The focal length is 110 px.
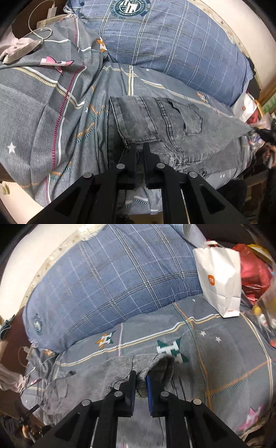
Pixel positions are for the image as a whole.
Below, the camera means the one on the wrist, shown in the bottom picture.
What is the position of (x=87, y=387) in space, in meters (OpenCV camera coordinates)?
(-0.169, 0.141, 0.292)

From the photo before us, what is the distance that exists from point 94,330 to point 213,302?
0.529m

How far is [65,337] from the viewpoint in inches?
19.92

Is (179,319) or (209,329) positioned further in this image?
(179,319)

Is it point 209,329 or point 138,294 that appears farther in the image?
point 138,294

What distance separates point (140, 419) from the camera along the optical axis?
0.211 meters

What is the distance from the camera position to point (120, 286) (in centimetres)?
36.4

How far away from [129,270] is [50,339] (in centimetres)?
63.2

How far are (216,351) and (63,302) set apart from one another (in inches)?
24.83

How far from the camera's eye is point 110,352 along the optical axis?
35.8 centimetres

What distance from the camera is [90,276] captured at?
1.087 ft

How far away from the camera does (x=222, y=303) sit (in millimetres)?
232

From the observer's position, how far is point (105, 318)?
1.477ft

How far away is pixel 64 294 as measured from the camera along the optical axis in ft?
1.207

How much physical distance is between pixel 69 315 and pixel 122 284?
0.299 meters

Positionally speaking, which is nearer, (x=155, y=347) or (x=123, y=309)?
(x=155, y=347)

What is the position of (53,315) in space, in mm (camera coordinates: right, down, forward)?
(-480, -157, 423)
